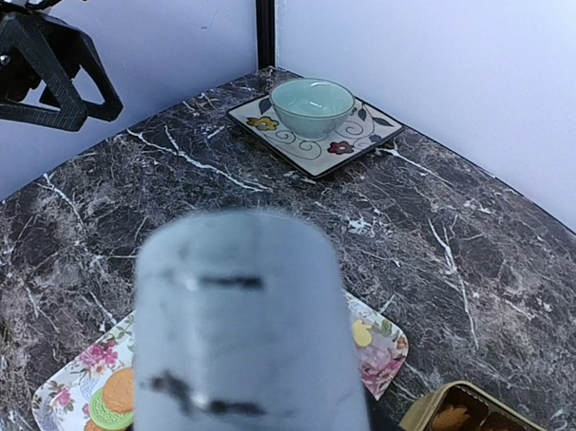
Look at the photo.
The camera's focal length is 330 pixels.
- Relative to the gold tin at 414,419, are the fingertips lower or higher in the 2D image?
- higher
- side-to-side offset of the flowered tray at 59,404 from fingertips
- left: 4.9cm
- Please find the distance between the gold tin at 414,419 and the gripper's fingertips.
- approx. 5.0cm
